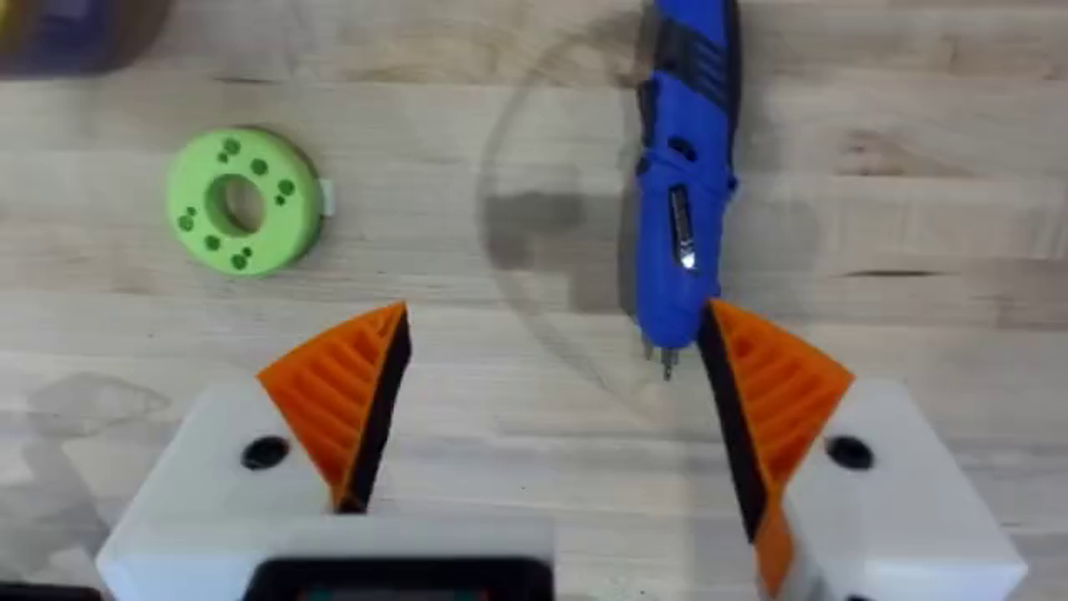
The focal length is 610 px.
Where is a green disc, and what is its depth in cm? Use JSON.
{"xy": [251, 156], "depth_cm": 35.3}
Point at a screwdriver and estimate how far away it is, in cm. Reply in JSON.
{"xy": [691, 89], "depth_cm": 31.3}
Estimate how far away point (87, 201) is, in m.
0.388
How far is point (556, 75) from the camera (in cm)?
35.1
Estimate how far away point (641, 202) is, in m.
0.337
